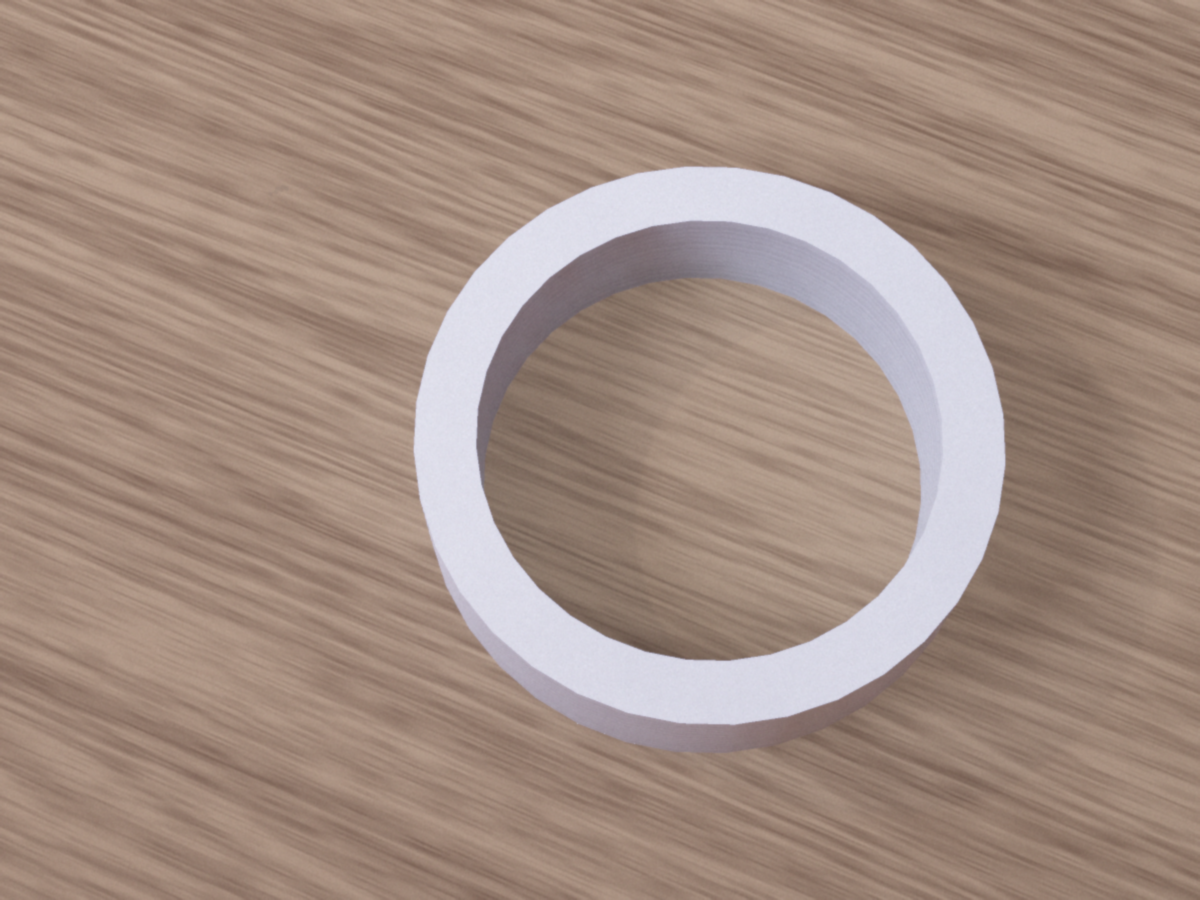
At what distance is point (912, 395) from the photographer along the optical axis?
13.92 inches

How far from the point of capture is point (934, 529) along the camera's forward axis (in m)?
0.33

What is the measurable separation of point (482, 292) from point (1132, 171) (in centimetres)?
12.4

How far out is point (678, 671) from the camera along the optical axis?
1.057 feet

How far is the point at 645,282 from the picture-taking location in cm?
36.9

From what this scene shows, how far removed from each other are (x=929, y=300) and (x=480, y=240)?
83 mm

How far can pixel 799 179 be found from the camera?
0.38 m

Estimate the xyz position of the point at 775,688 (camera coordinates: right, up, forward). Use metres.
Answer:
(0.027, -0.037, 0.321)

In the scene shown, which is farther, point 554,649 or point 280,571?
point 280,571

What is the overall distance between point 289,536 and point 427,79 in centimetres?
9.1

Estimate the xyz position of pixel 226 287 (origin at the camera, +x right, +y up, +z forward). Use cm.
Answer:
(-6.7, 2.9, 36.9)

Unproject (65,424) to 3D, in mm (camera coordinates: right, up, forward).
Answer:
(-94, 4, 361)

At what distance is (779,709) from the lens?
320 mm

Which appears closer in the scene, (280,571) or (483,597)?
(483,597)

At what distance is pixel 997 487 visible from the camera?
0.33 metres

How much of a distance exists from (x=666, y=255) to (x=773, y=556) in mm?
56

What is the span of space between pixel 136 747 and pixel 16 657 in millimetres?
26

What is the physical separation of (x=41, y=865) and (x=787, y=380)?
15.0 cm

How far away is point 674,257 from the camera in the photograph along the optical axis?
0.36 meters

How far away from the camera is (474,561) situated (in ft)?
1.08
